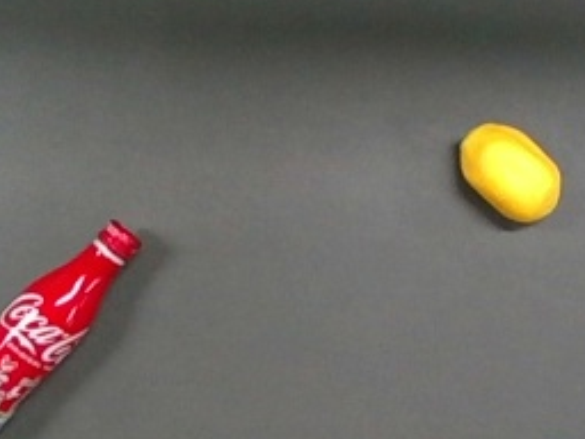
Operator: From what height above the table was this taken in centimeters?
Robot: About 66.7 centimetres.
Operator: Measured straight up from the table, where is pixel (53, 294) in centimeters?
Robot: About 4.2 centimetres.
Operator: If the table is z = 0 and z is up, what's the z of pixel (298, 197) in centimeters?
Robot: About 0.0 centimetres.
